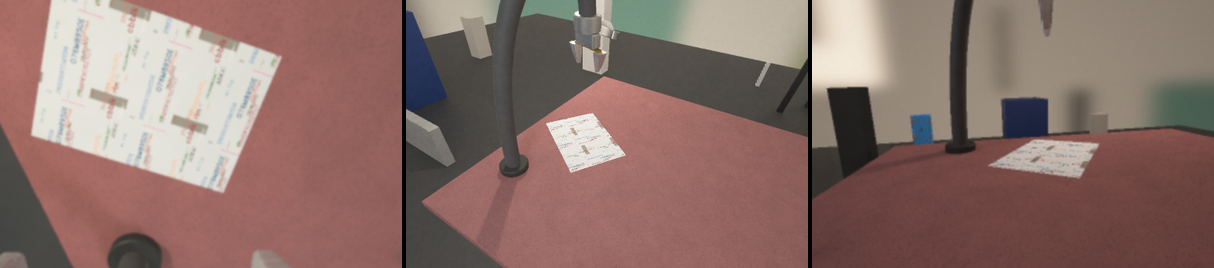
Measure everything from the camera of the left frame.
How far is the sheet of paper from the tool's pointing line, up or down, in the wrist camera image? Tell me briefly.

Offset is 1.3 centimetres up.

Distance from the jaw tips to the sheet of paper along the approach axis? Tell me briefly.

About 29.9 centimetres.

